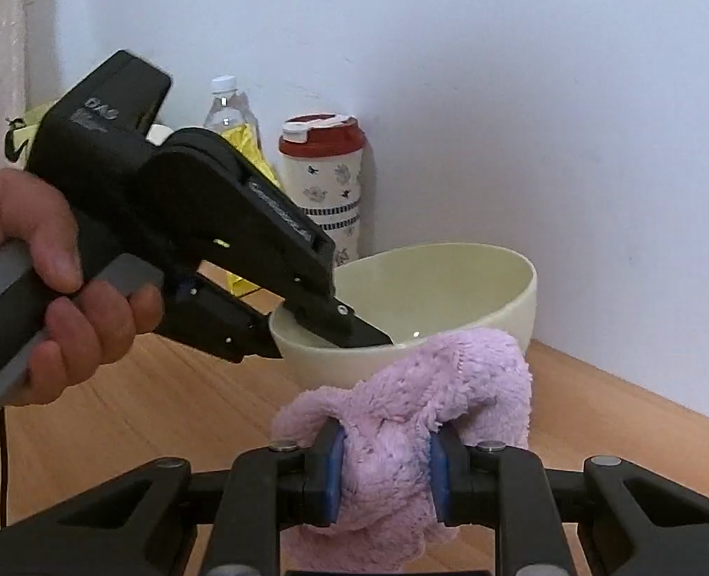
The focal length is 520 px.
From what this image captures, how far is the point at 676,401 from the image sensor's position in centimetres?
38.8

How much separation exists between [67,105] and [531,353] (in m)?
0.42

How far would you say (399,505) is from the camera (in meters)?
0.12

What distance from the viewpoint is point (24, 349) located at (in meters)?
0.16

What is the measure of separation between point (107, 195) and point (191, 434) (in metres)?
0.26

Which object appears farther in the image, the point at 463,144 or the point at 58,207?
the point at 463,144

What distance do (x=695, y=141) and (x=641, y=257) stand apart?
0.352 feet

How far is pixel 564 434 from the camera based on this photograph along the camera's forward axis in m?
0.37

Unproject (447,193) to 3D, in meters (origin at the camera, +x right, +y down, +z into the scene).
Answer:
(0.090, -0.093, 0.502)

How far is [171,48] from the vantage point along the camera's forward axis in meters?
0.78

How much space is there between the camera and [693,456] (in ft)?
1.09

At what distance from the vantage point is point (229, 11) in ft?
2.08

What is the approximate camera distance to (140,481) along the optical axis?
8.1 centimetres

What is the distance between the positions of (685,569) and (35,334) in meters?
0.19

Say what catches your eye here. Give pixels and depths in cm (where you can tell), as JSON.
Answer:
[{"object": "white patterned tumbler", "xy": [322, 193], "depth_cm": 53.8}, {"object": "bowl", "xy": [450, 284], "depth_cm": 27.6}, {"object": "clear water bottle", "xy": [229, 109]}, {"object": "pink fluffy cloth", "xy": [429, 397], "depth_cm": 12.2}]

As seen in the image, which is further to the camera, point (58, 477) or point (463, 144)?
point (463, 144)

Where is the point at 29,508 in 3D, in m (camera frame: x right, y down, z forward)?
(-0.250, 0.164, 0.320)

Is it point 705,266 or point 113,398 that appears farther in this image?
point 113,398
